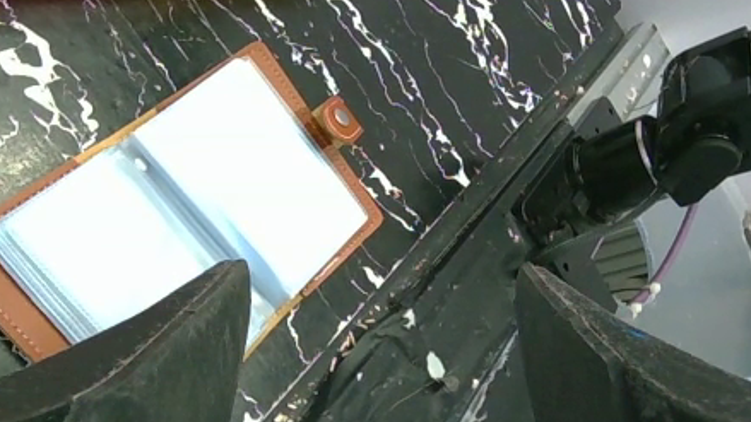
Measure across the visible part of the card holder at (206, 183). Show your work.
Actual span ≈ 16.0 cm
Opposite edges: (17, 346), (358, 130)
Span in pixels = √((358 − 17)² + (346 − 130)²) = 404 px
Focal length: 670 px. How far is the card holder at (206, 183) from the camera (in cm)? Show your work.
Distance from the camera = focal length × actual span ÷ span in pixels = 670 × 16.0 ÷ 404 = 26.5 cm
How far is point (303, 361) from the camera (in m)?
0.300
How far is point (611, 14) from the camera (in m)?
0.664
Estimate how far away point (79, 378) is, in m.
0.081
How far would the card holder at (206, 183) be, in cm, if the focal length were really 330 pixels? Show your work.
Distance from the camera = focal length × actual span ÷ span in pixels = 330 × 16.0 ÷ 404 = 13.1 cm
